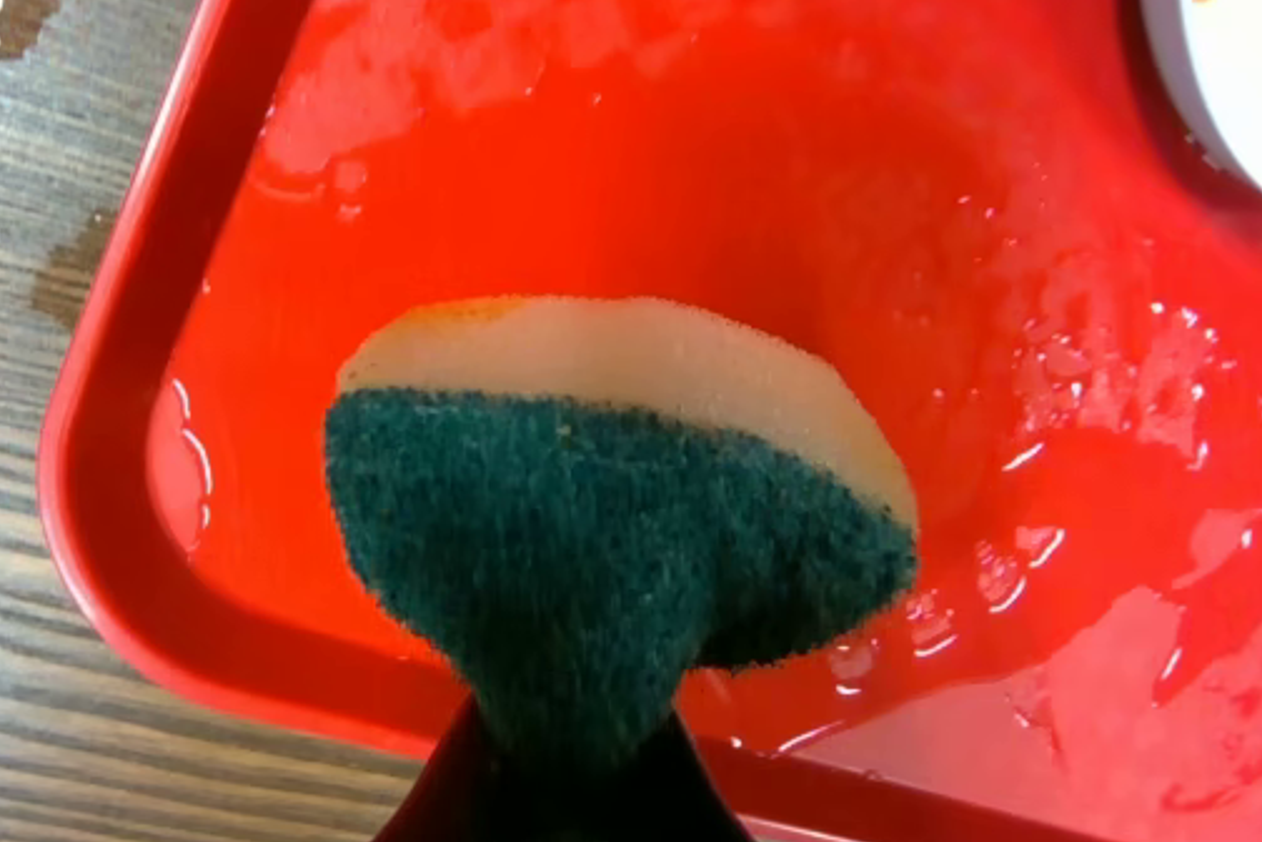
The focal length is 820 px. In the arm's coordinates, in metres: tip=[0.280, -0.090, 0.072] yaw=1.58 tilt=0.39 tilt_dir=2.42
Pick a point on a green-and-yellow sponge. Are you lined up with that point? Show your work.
Green-and-yellow sponge: at (609, 512)
Where the gripper would land: (465, 490)
Gap right in the picture ~ -0.003 m
Gap up in the picture ~ 0.028 m (measured in the arm's xy plane; from this camera angle, the point appears below the landing spot)
Picture right, in the arm's axes = (cos(yaw), sin(yaw)) = (cos(1.58), sin(1.58)) = (-0.009, 1.000)
Picture up, in the arm's axes = (-sin(yaw), cos(yaw)) = (-1.000, -0.009)
Move = gap right * picture right + gap up * picture up = -0.003 * (-0.009, 1.000) + 0.028 * (-1.000, -0.009) = (-0.028, -0.003) m
New position = tip + move = (0.280, -0.090) + (-0.028, -0.003) = (0.252, -0.093) m
Distance to move = sqrt((-0.028)**2 + (-0.003)**2) = 0.028 m
Lined up (within 0.02 m)? 0.028 >= 0.02, so no
